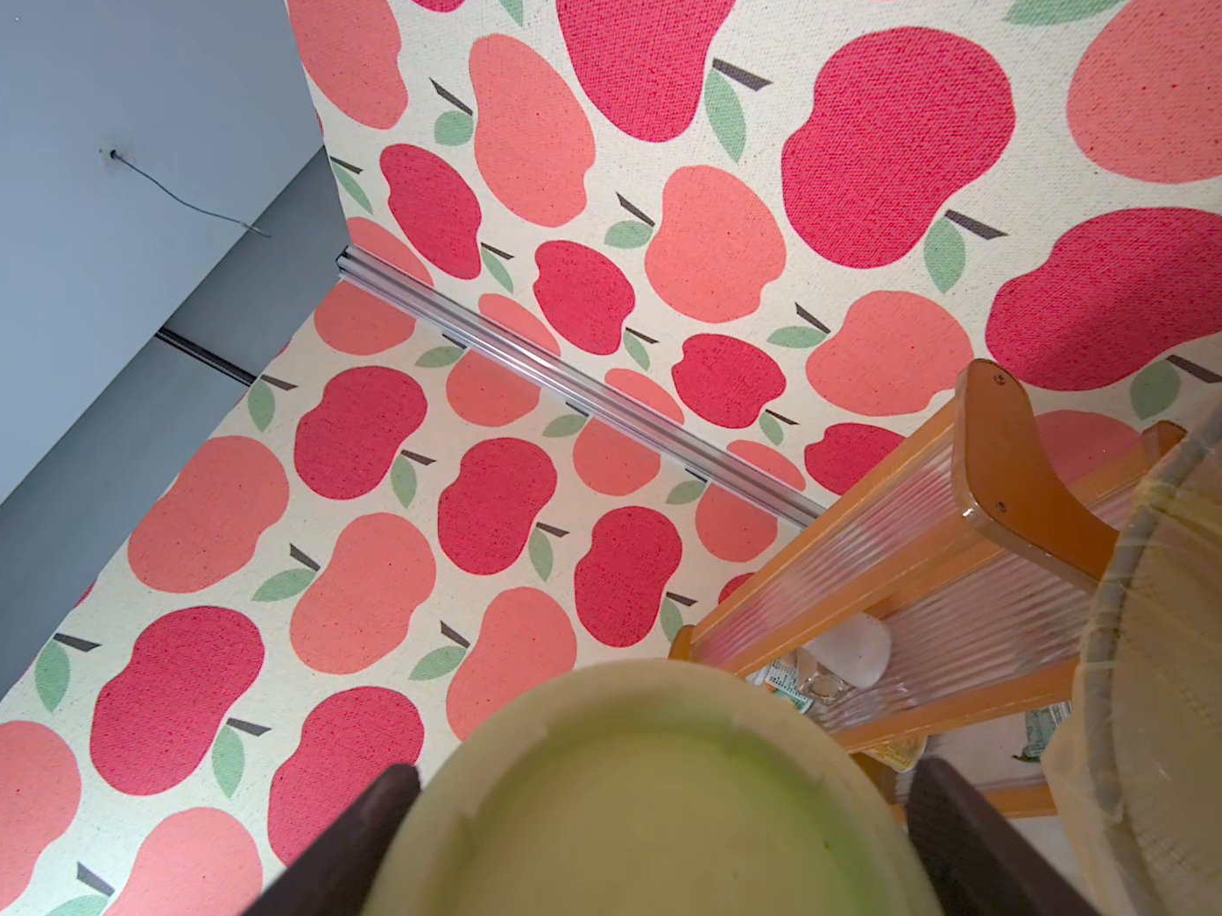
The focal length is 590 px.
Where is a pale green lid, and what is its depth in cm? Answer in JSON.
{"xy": [651, 843], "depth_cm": 8.6}
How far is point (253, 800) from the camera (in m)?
0.653
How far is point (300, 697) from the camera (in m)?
0.690
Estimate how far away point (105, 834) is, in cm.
61.7
